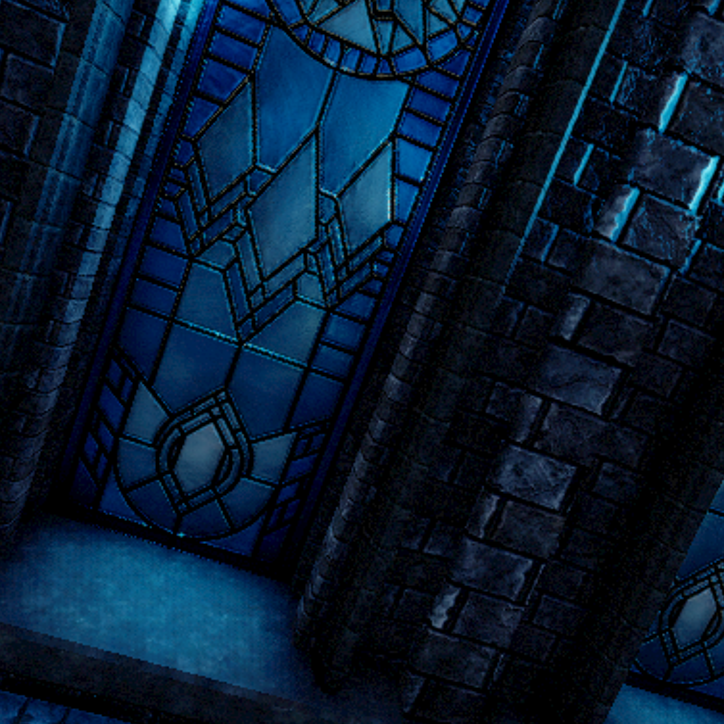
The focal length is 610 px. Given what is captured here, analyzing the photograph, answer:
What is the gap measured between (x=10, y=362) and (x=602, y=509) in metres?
2.72

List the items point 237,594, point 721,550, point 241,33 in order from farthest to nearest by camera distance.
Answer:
point 721,550, point 237,594, point 241,33

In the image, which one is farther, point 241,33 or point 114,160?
point 241,33

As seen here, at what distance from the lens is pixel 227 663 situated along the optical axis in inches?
102

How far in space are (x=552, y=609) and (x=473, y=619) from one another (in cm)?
43

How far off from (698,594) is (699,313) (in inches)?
69.7

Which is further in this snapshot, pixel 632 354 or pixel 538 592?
pixel 538 592

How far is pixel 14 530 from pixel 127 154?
176 cm

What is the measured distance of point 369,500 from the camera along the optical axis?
2776 mm

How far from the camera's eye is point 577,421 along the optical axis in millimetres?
2846

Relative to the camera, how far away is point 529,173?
2446 mm

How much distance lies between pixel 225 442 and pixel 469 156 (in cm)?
184

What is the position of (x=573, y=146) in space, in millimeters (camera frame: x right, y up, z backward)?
(897, 916, -2712)

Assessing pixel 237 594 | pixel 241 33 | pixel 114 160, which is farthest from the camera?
pixel 237 594

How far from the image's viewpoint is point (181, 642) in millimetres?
2602

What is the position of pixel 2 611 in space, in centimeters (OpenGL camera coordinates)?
(-145, -101, -237)

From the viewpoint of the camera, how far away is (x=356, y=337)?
3.12 metres

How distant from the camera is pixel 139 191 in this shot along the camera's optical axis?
9.17 feet

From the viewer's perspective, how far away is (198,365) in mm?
3031

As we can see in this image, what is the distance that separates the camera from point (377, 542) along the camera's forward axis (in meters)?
2.62

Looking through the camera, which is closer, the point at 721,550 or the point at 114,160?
the point at 114,160

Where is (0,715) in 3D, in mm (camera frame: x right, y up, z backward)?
(-1614, -1580, -2616)

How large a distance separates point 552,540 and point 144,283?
2.30 metres
